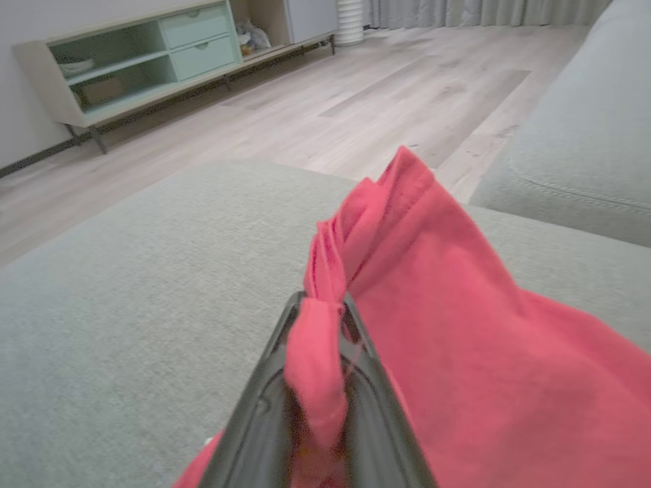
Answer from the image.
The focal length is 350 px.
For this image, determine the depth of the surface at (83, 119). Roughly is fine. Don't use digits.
One hundred fifty-nine centimetres
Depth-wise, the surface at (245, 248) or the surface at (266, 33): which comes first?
The surface at (245, 248)
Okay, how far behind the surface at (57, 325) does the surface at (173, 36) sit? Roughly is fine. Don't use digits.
One hundred fifty-two centimetres
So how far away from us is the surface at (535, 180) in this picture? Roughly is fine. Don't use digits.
Forty centimetres
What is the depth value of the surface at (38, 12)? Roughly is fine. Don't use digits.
One hundred fifty-nine centimetres
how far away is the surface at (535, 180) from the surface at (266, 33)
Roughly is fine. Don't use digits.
Two hundred fifty-four centimetres
